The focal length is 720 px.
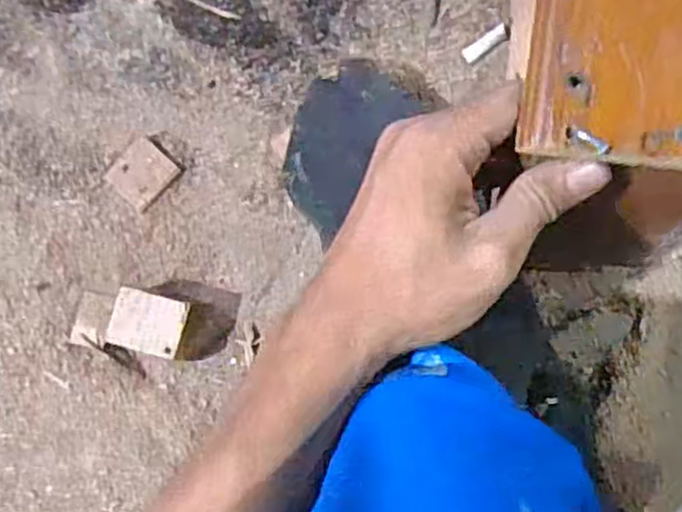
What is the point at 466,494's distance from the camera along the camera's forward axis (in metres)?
0.20

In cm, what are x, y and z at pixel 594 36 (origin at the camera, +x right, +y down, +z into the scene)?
(9.4, -7.9, 26.9)

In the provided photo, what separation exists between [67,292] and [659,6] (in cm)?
39.2

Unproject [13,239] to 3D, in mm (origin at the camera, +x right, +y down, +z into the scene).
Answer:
(-226, -9, 512)

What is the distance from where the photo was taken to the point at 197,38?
49.8 centimetres

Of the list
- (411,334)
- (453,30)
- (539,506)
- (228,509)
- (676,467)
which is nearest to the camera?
(539,506)

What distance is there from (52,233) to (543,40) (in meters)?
0.36

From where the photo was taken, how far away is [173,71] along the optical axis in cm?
50.0

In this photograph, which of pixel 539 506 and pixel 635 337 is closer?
pixel 539 506

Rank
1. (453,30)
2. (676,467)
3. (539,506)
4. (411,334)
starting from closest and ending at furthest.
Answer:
1. (539,506)
2. (411,334)
3. (676,467)
4. (453,30)

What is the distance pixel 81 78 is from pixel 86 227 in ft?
0.34

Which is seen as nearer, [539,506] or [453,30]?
[539,506]

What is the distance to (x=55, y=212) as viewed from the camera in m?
0.51

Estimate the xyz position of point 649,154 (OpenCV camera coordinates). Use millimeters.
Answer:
(113, -36, 261)

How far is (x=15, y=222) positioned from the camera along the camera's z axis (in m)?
0.51

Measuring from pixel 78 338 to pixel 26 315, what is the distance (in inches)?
1.99

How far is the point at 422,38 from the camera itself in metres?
0.47

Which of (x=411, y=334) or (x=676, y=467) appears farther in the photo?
(x=676, y=467)

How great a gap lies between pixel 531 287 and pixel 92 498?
0.32 m

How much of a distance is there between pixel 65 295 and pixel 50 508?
0.481 ft

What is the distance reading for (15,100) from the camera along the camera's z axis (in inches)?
20.70

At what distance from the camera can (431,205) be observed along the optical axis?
26.5cm

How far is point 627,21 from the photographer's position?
0.27 m
